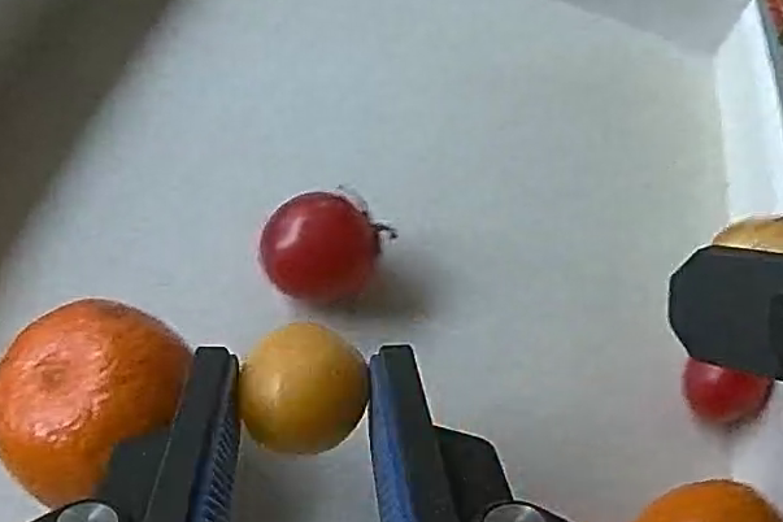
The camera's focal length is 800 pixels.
Suppose the picture is rotated 270 degrees counterclockwise. Is the tangerine at 91,375 then in the top or bottom half?
(a) top (b) bottom
-> a
Which way, leftward or rightward in the camera's view, must the red tomato at 322,240 be slid to knock into the tangerine at 91,375?
(a) rightward (b) leftward
-> b
